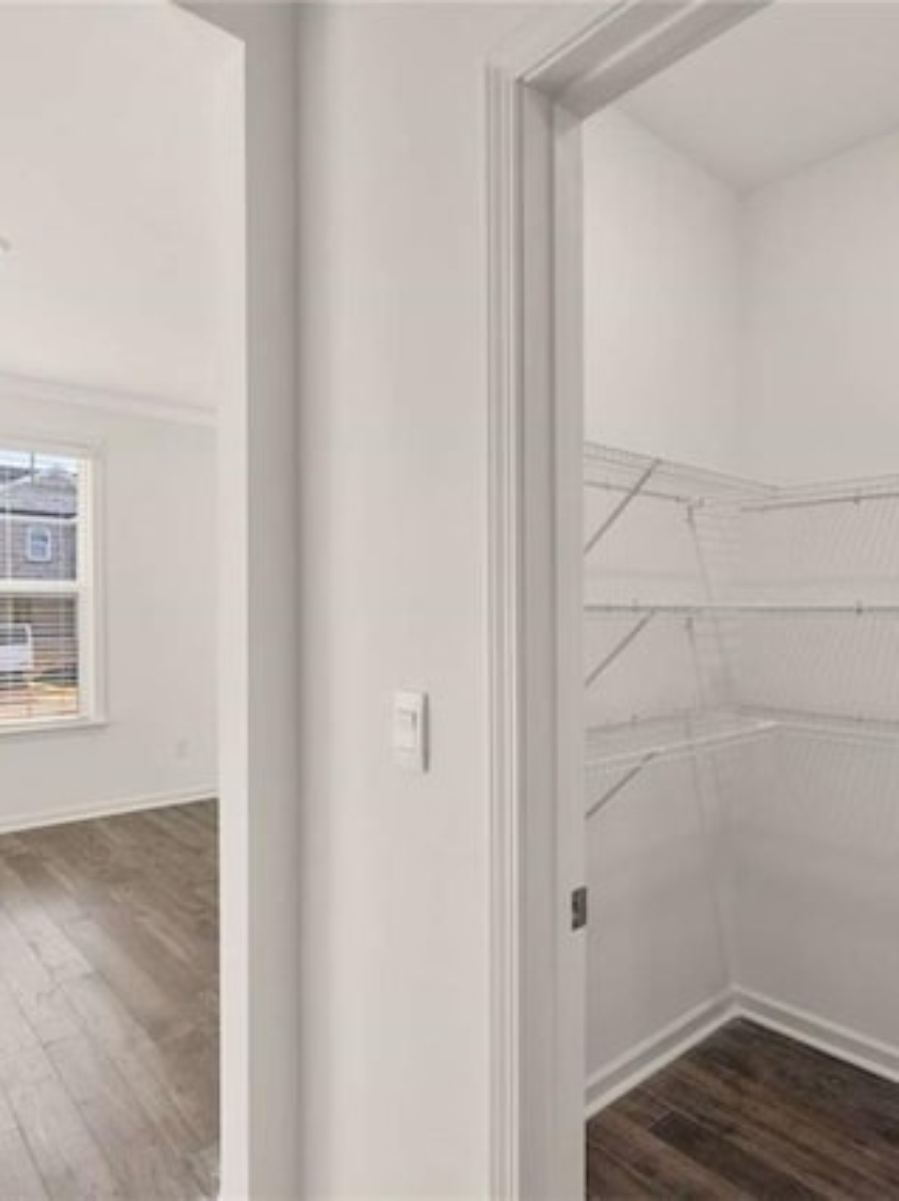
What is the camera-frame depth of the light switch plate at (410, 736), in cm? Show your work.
Opposite edges: (410, 690), (410, 770)
Physical size across the view ≈ 12.1 cm
Size in pixels = 770 − 690 = 80 px
Focal length ≈ 790 px
Depth = focal length × physical size ÷ size in pixels = 790 × 12.1 ÷ 80 = 119.5 cm
